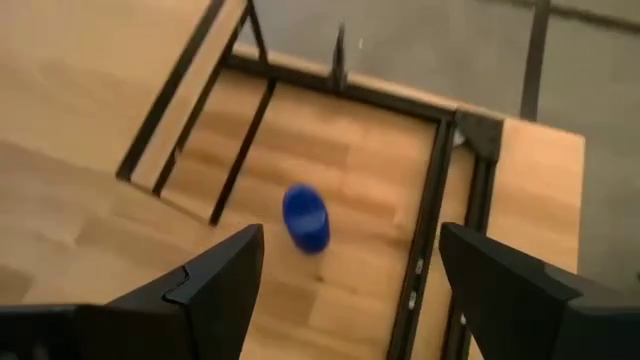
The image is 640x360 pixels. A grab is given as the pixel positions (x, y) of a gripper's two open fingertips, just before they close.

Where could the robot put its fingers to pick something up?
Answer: [[277, 229], [335, 214]]

